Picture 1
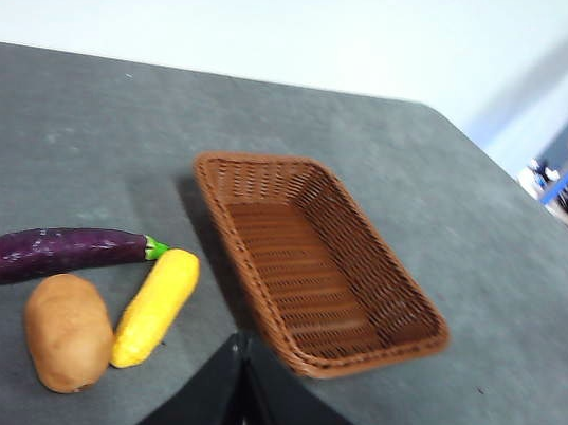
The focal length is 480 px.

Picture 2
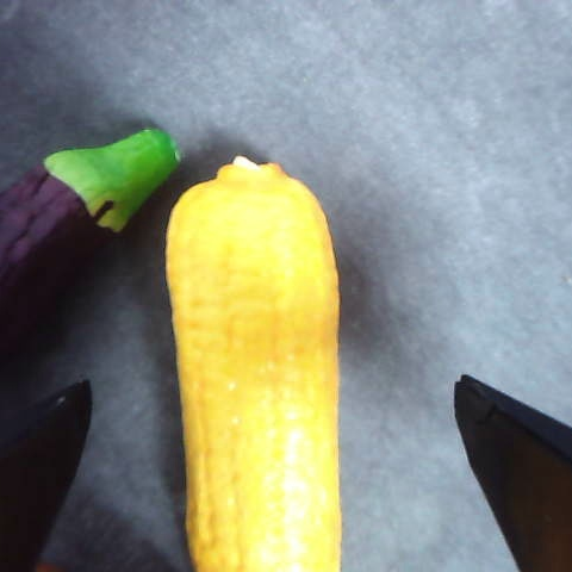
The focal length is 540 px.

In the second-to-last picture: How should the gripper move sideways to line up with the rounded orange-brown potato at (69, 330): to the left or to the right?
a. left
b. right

a

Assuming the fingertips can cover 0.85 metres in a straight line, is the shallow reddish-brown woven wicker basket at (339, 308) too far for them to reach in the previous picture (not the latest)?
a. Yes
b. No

b

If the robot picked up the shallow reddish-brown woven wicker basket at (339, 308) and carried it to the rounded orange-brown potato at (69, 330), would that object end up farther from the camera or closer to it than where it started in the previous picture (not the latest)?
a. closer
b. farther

a

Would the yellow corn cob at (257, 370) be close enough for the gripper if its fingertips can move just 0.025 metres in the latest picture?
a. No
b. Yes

b

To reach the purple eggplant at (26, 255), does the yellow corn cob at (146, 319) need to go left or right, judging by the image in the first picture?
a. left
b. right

a

